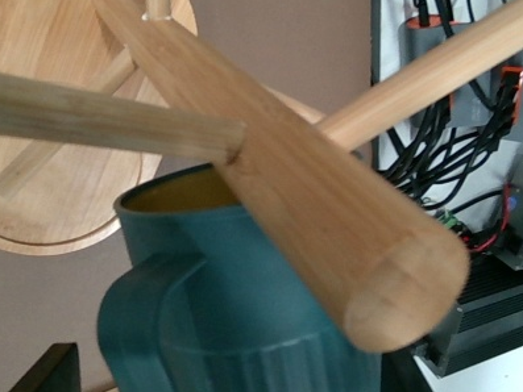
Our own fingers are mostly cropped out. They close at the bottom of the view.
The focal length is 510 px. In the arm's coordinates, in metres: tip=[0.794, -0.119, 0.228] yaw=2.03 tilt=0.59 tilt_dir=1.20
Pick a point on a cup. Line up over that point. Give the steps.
Cup: pixel (272, 347)
Going straight down, the gripper lands at: (230, 374)
Error right in the picture: about 0.007 m
Error up in the picture: about 0.027 m
Picture right, in the arm's axes = (cos(yaw), sin(yaw)) = (cos(2.03), sin(2.03)) = (-0.443, 0.896)
Picture up, in the arm's axes = (-sin(yaw), cos(yaw)) = (-0.896, -0.443)
Move = error right * picture right + error up * picture up = 0.007 * (-0.443, 0.896) + 0.027 * (-0.896, -0.443) = (-0.027, -0.006) m
Goal = tip + move = (0.794, -0.119) + (-0.027, -0.006) = (0.767, -0.125) m
Length of the move = sqrt((-0.027)^2 + (-0.006)^2) = 0.028 m
Lined up to begin with (within 0.02 m)? 0.028 >= 0.02, so no
